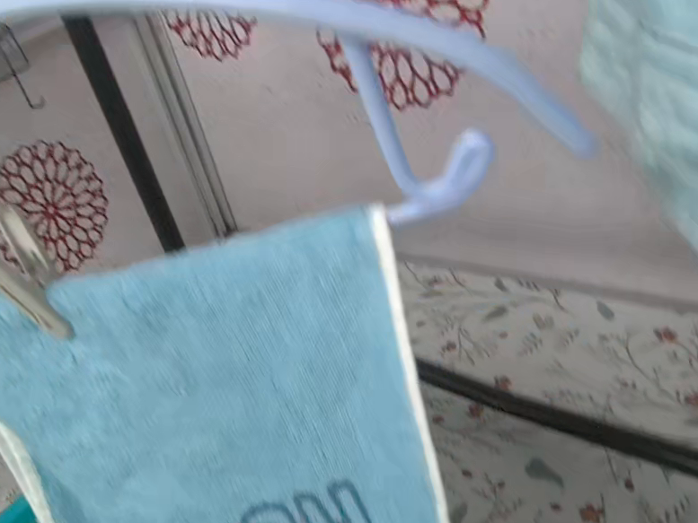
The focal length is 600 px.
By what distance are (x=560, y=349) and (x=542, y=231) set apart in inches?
5.74

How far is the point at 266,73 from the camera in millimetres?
792

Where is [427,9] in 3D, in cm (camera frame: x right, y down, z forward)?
(7.3, -23.0, 63.1)

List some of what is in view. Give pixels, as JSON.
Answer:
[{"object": "beige clothespin", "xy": [18, 279]}]

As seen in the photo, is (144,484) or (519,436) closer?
(144,484)

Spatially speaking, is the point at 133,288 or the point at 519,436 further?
the point at 519,436

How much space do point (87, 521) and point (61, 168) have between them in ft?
2.059

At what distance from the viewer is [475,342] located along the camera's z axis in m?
0.626

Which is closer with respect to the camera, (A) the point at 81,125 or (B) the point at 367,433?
(B) the point at 367,433

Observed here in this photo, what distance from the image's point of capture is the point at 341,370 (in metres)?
0.225

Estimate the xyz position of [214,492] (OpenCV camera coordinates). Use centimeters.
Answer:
(-6.0, 9.5, 25.3)

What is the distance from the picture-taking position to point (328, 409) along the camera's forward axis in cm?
23.2

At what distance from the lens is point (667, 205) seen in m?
0.297

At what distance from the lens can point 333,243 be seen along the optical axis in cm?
21.1

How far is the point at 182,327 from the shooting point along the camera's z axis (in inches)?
9.20

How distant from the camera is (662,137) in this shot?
0.290 metres

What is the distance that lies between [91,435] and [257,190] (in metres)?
0.693

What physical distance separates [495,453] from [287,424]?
1.060 ft
